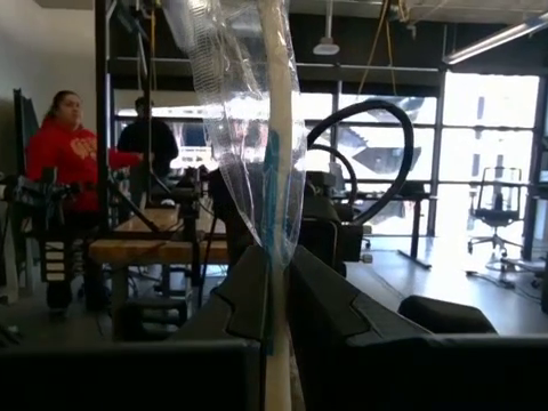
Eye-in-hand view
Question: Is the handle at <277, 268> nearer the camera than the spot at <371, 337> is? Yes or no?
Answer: No

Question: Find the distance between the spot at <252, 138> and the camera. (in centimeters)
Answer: 10.5 cm

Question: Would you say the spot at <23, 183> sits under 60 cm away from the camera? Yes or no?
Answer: No

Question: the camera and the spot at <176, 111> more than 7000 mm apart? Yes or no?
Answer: No

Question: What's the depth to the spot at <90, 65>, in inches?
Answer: 143.4 in

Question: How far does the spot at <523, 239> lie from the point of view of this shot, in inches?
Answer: 157.1 in

